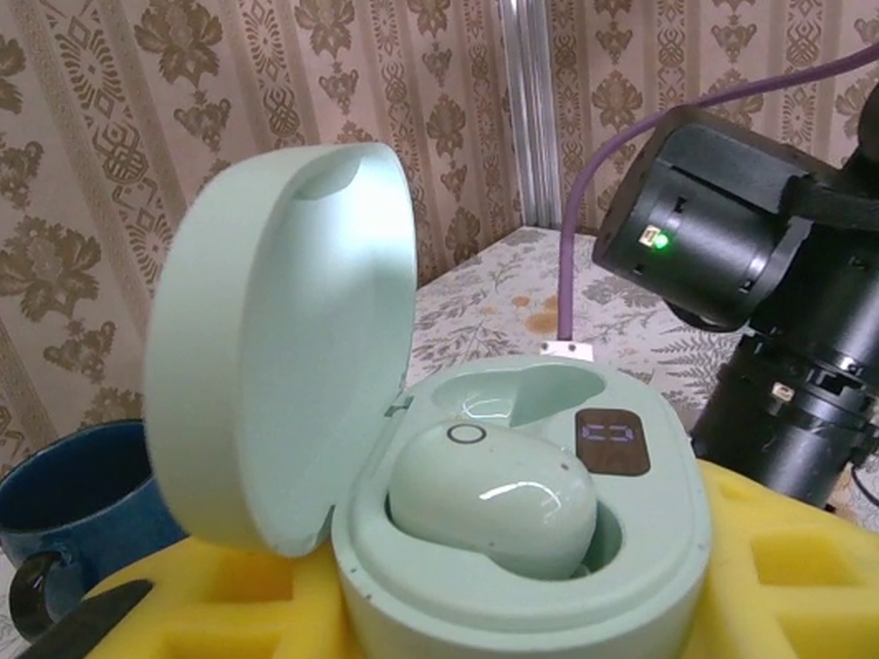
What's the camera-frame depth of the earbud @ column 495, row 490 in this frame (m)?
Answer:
0.06 m
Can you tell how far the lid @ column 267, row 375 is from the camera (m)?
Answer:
0.07 m
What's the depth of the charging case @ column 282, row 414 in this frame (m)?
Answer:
0.07 m
